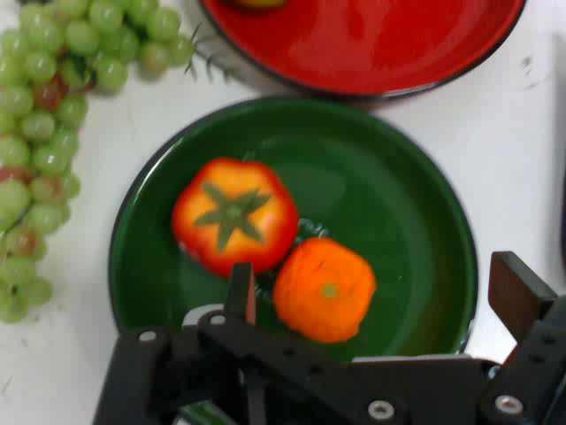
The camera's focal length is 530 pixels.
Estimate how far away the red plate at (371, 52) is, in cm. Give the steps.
True size ≈ 17.3 cm
Edges: (237, 48), (496, 48)
Size in the image = 496 - 237 = 259 px
Depth = focal length * true size / size in the image = 530 * 17.3 / 259 = 35.4 cm
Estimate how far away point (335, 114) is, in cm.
34.7
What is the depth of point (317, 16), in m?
0.393
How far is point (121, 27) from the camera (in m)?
0.359
